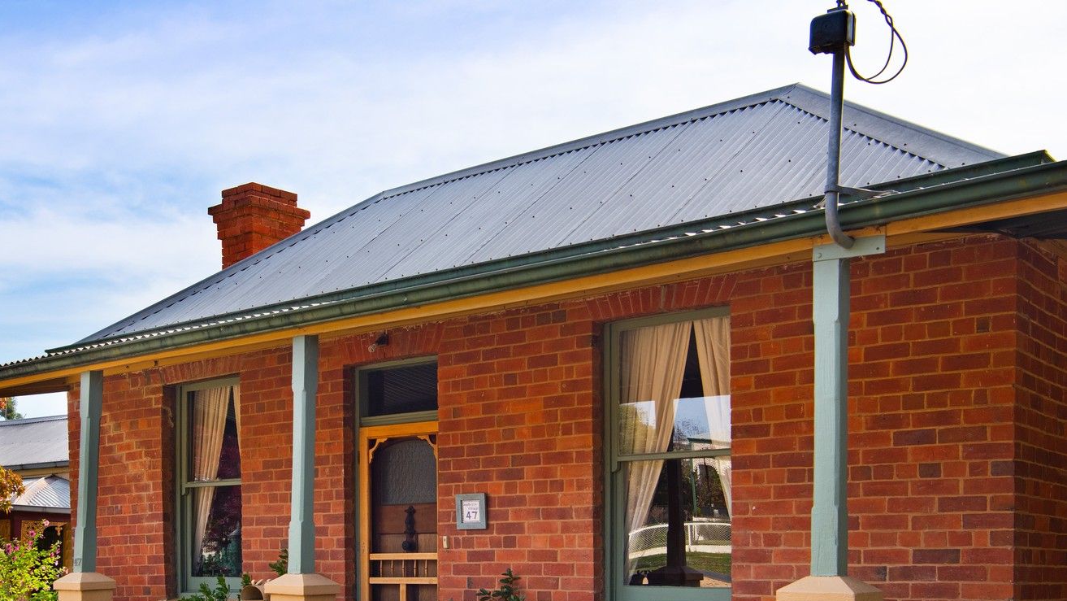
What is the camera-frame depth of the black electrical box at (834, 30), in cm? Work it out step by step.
Opposite edges: (833, 8), (833, 53)
True size across the view: about 18.7 cm
Size in the image = 53 - 8 = 45 px
Focal length: about 1290 px
Distance = focal length * true size / size in the image = 1290 * 18.7 / 45 = 536.1 cm
